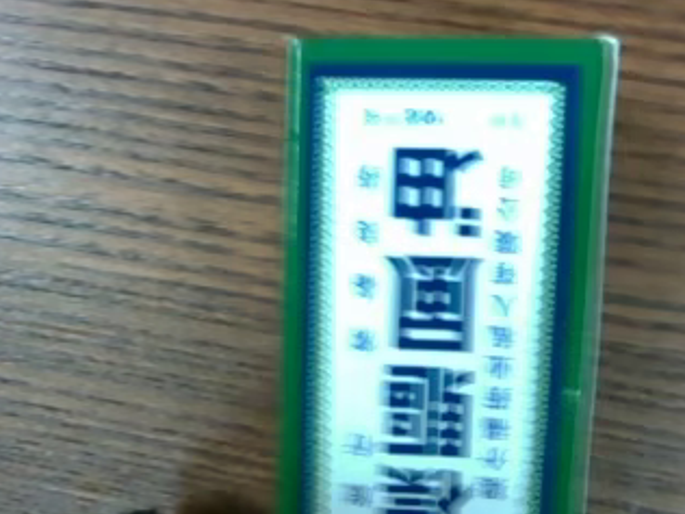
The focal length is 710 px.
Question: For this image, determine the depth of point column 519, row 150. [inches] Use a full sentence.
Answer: The camera is separated from point column 519, row 150 by 2.7 inches.

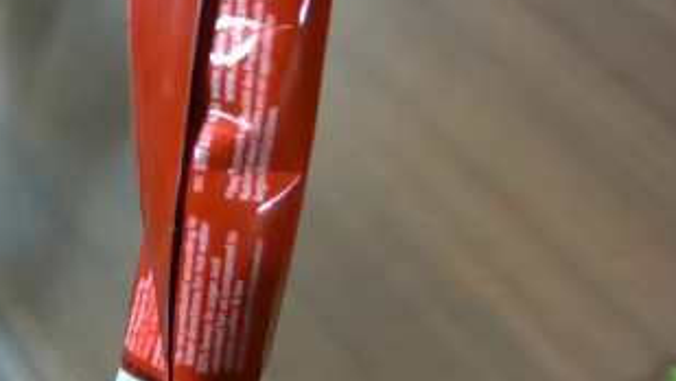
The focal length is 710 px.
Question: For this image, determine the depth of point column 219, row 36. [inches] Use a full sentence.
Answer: The camera is separated from point column 219, row 36 by 3.0 inches.

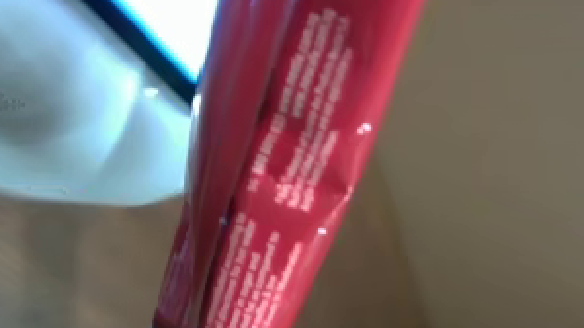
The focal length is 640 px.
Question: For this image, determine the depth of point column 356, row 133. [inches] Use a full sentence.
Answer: The camera is separated from point column 356, row 133 by 2.7 inches.

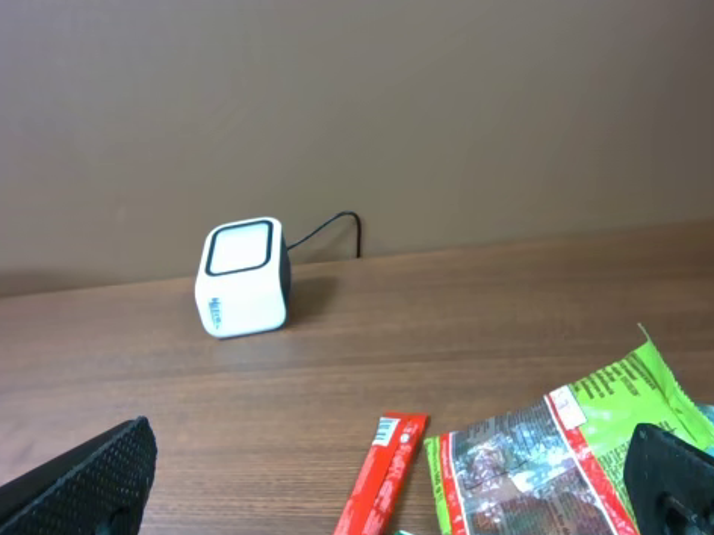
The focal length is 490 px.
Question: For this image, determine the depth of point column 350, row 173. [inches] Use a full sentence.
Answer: The camera is separated from point column 350, row 173 by 23.8 inches.

